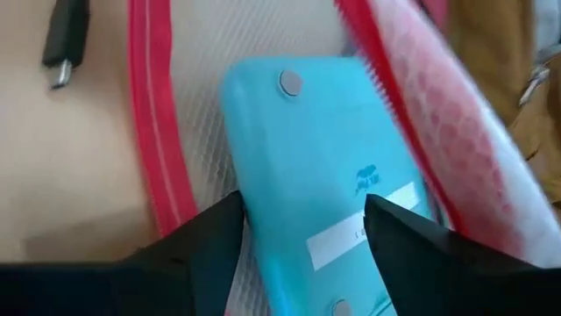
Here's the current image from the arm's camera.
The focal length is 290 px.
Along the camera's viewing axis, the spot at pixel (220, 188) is 4.7 in out.
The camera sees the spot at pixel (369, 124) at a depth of 5.0 in.
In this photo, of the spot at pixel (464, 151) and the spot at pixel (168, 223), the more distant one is the spot at pixel (168, 223).
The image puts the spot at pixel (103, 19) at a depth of 4.1 in.
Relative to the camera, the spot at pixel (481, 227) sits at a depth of 2.7 in.
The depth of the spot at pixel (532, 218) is 2.5 in.
